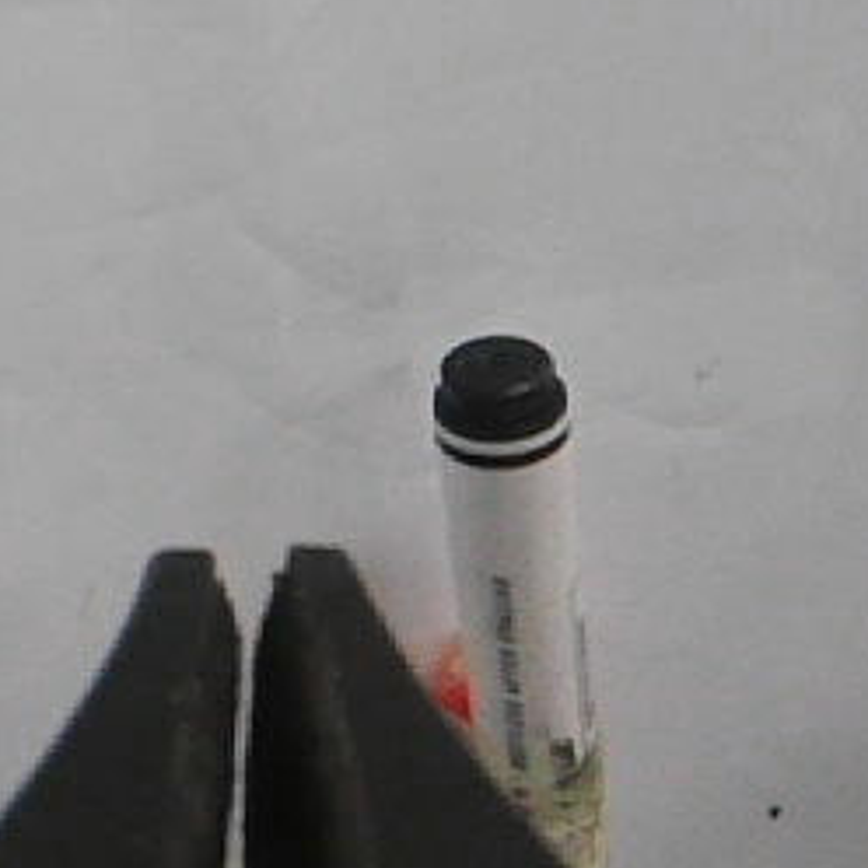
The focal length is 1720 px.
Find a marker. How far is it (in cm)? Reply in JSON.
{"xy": [512, 586], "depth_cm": 20.4}
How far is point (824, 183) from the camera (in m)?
0.237
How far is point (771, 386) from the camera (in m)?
0.247
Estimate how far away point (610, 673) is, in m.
0.255
